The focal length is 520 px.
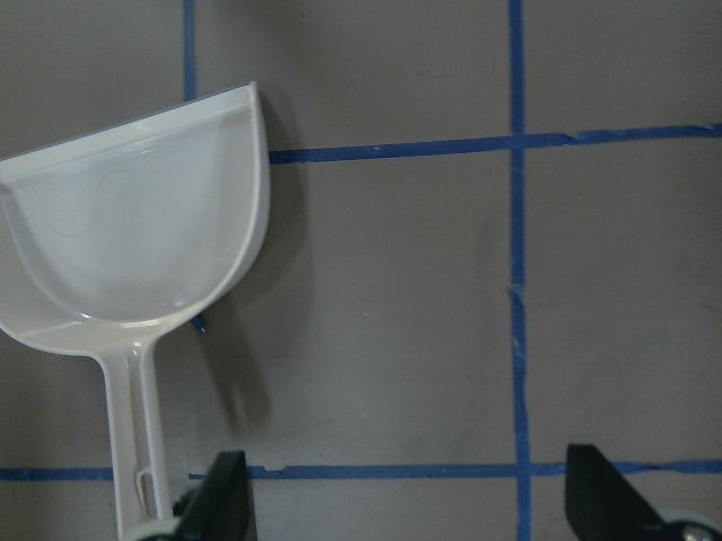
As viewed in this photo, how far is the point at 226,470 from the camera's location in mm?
132

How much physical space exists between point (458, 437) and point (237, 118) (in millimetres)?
302

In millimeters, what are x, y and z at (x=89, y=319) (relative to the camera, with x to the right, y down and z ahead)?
(-222, 40, 426)

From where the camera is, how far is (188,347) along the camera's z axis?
42.5 centimetres

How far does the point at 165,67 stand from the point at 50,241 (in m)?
0.170

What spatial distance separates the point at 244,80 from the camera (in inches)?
15.88

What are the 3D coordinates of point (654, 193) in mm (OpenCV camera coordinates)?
(214, -57, 384)

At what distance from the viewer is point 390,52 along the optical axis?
39.3cm

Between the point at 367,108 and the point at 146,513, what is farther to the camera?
the point at 367,108

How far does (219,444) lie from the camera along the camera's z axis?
0.429m

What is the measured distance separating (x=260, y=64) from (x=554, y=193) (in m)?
0.243

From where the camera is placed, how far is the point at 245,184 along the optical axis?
40.8cm

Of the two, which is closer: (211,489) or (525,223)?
(211,489)

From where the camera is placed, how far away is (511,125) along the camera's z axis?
389mm

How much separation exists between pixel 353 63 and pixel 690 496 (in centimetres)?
42.0

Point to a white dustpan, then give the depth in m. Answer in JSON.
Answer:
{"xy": [137, 237], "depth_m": 0.420}

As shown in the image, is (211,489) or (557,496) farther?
(557,496)

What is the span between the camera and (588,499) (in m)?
0.129
